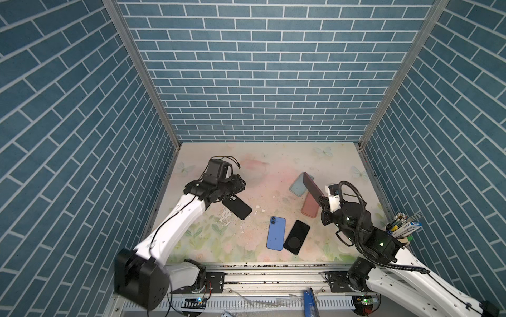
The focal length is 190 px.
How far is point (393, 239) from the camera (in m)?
0.526
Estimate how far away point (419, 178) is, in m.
0.823
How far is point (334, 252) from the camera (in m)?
0.836
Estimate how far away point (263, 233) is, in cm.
88.1
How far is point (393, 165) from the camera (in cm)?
98.3
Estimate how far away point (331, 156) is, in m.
1.190
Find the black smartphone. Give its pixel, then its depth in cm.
(297, 236), 87.0 cm
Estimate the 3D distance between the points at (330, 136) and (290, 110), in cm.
33.7
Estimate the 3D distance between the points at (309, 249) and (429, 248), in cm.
47.2
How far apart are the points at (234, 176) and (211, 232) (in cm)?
34.3
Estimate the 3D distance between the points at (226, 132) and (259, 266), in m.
0.760
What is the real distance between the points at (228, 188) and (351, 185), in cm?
39.9
